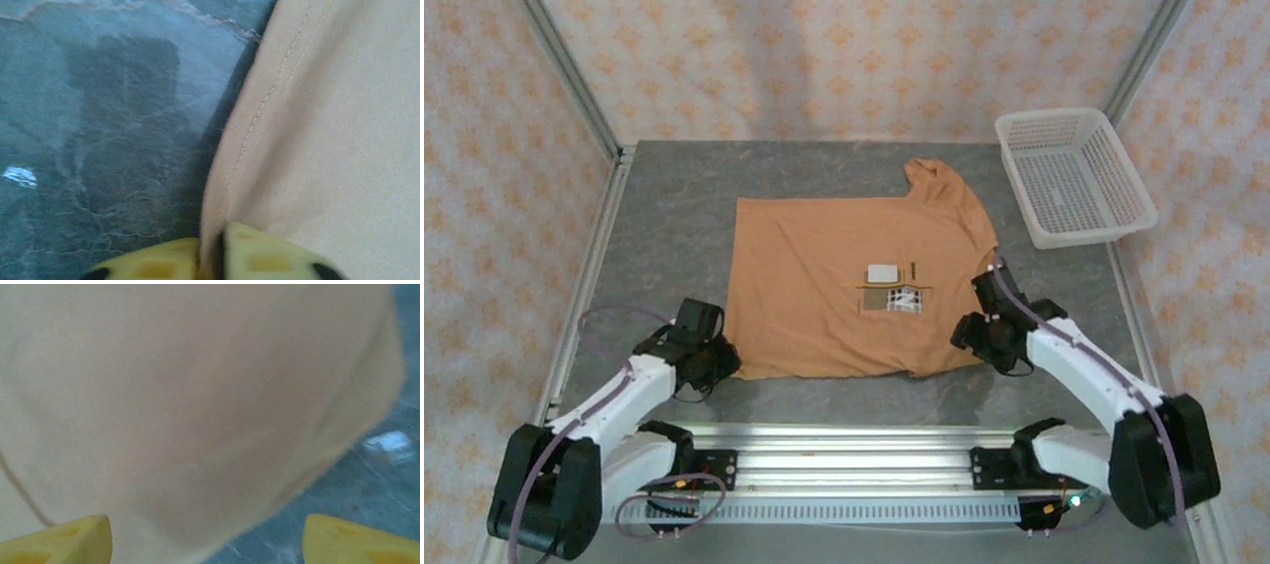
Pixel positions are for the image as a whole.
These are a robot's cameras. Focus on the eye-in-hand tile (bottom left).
From the wrist cam's point of view, where is the t-shirt located at [186, 363] relative to the gripper's aim, horizontally and vertically in millimeters?
Answer: 8 millimeters to the left, 35 millimeters up
